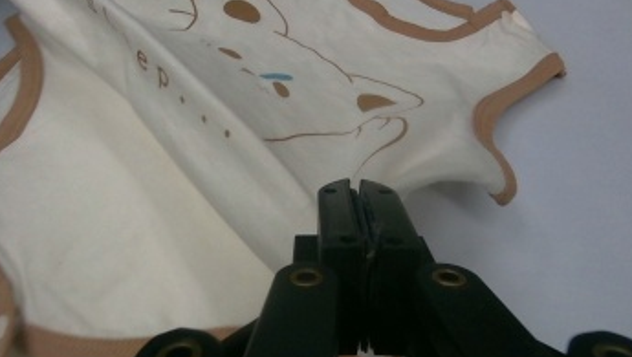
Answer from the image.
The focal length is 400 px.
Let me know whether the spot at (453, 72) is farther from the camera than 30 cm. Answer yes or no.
no

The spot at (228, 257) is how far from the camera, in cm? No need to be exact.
18 cm

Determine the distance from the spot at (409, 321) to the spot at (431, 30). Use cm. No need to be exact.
23 cm

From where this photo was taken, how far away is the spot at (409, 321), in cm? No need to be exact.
7 cm

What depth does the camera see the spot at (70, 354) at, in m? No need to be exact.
0.15 m

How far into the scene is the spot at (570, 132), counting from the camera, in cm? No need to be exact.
22 cm

